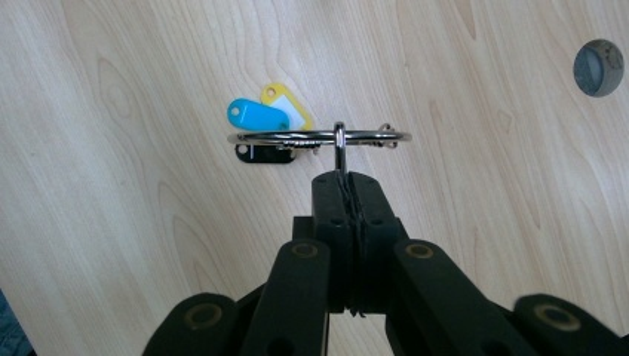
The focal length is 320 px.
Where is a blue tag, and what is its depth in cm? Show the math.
Pixel: (252, 116)
Opposite edges: (227, 109), (287, 125)
Size in pixels = sqrt((287 - 227)^2 + (125 - 109)^2) = 62 px
Actual size: about 4.6 cm
Depth = focal length * actual size / size in pixels = 320 * 4.6 / 62 = 23.7 cm
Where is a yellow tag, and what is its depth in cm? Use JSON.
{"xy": [276, 97], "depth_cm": 24.6}
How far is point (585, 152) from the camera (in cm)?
28.7
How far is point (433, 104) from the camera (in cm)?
26.4
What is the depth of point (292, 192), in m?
0.25
